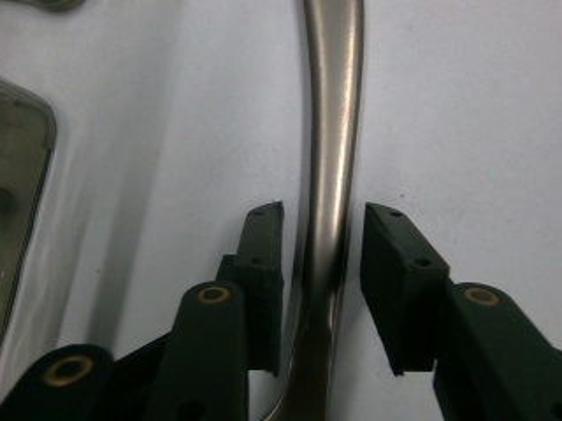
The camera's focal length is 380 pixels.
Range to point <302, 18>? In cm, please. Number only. 11.4
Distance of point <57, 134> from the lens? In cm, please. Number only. 11.5
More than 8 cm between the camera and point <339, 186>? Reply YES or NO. YES
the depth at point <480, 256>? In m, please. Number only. 0.110
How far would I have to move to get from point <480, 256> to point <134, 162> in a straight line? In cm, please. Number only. 10.6
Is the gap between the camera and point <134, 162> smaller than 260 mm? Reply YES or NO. YES
